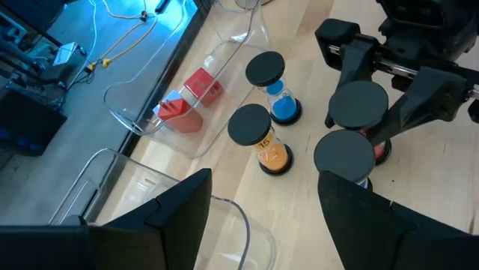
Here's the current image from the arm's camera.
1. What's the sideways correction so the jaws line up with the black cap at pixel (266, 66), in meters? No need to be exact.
0.02m right
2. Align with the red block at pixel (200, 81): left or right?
Left
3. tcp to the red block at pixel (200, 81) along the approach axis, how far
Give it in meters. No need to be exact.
0.33m
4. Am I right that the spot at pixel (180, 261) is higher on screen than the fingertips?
No
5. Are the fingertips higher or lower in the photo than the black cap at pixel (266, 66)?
Lower
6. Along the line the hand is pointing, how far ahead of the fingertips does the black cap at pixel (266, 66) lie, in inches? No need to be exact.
7in
